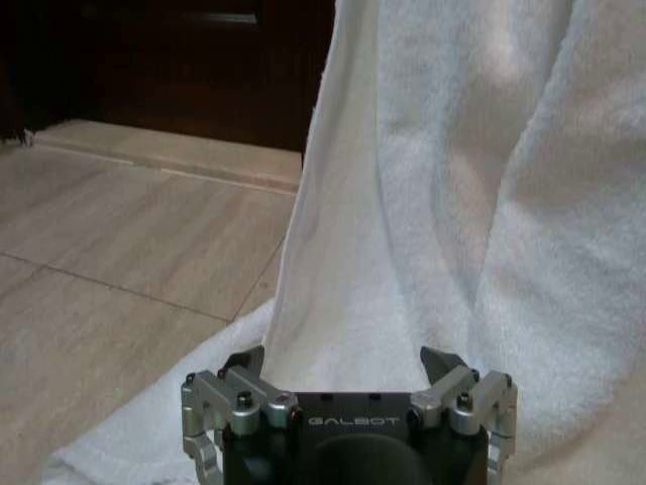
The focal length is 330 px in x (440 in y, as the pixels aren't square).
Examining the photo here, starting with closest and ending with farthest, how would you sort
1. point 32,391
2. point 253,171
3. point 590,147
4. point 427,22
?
point 590,147
point 427,22
point 32,391
point 253,171

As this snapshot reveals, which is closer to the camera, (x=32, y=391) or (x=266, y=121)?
(x=32, y=391)

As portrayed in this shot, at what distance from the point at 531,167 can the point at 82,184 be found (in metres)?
0.733

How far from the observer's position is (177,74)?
0.688 meters

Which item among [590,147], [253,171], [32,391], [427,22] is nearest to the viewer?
[590,147]

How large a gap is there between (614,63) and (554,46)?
2.5 centimetres

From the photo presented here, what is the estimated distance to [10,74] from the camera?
709 mm

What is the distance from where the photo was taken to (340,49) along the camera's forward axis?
0.239m

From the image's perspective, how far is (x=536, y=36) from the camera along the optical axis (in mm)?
166

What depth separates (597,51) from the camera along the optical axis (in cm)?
15.1

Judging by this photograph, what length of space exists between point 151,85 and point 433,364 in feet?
2.537

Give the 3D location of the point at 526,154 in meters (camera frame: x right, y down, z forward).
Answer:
(0.108, -0.039, 0.178)

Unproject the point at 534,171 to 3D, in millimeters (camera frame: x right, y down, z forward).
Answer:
(113, -32, 178)

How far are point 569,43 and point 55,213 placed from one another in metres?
0.697

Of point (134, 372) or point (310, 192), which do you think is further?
point (134, 372)

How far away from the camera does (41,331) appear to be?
1.193 ft

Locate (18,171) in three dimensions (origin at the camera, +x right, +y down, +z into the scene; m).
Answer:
(-0.639, -0.118, 0.662)

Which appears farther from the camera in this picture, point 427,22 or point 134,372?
point 134,372

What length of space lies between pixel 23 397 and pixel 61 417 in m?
0.049

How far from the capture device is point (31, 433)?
284mm

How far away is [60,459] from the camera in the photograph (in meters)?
0.260

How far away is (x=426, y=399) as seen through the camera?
0.129 meters

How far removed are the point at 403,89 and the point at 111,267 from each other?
0.427m
